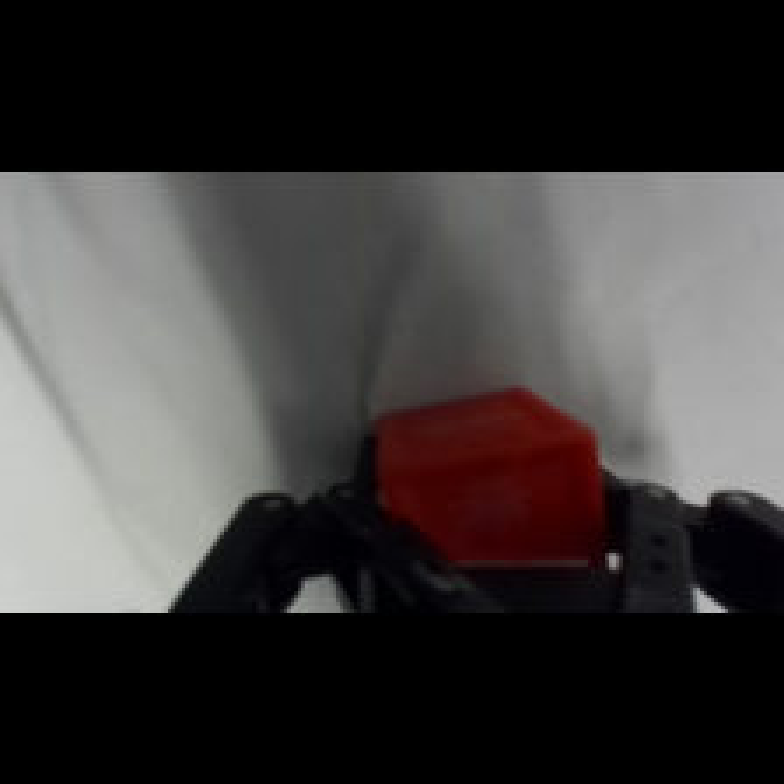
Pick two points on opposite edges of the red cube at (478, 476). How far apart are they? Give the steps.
Actual span ≈ 5.5 cm
Edge pixels: (379, 476), (600, 476)
Span in the image = 600 - 379 = 221 px
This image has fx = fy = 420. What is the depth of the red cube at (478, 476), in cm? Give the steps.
Distance from the camera = focal length * actual span / span in the image = 420 * 5.5 / 221 = 10.5 cm
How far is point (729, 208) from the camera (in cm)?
13.7
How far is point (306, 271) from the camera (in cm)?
14.0
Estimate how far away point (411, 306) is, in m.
0.14
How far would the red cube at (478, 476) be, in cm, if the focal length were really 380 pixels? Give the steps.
Distance from the camera = focal length * actual span / span in the image = 380 * 5.5 / 221 = 9.5 cm
